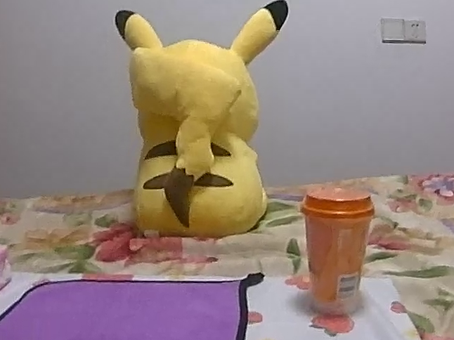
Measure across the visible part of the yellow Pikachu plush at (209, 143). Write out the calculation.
Actual span ~ 35.9 cm
Edges: (203, 41), (216, 236)
Span in the image = sqrt((216 - 203)**2 + (236 - 41)**2) = 195 px
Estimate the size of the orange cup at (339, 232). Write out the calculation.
Actual span ~ 14.3 cm
Edges: (335, 188), (348, 312)
Span in the image = sqrt((348 - 335)**2 + (312 - 188)**2) = 125 px
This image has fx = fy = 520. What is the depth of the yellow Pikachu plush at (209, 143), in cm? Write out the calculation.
Depth = focal length * actual span / span in the image = 520 * 35.9 / 195 = 95.7 cm
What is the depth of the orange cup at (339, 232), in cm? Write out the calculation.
Depth = focal length * actual span / span in the image = 520 * 14.3 / 125 = 59.5 cm
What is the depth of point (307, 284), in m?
0.669
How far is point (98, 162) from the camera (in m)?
1.973
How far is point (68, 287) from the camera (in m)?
0.673
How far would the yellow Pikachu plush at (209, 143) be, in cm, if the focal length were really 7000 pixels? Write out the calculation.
Depth = focal length * actual span / span in the image = 7000 * 35.9 / 195 = 1288.7 cm
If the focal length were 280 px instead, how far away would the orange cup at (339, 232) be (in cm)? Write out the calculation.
Depth = focal length * actual span / span in the image = 280 * 14.3 / 125 = 32.0 cm
